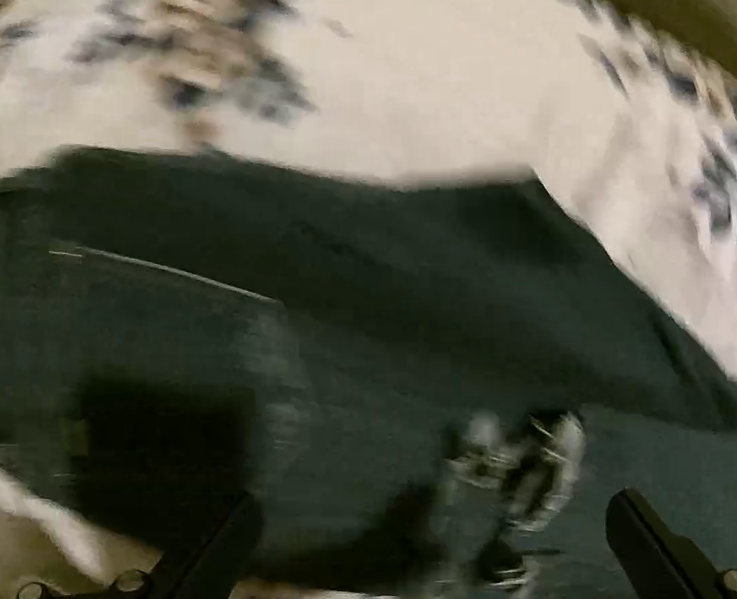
Estimate how far from the lens the dark pants near 362,328 is. Answer in a sentence.
Answer: Measured from the camera, the dark pants near 362,328 are 15.2 centimetres away.
Give me the range from the camera to the white cloth near 429,78. Answer in a sentence.
Answer: In camera coordinates, the white cloth near 429,78 has a depth of 17.7 centimetres.
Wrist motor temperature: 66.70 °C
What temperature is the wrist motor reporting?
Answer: The wrist motor is reporting 66.70 °C.
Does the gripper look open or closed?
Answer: Open
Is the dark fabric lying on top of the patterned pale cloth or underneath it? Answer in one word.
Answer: On
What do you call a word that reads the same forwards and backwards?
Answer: A palindrome
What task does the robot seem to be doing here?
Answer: Handling or folding clothing
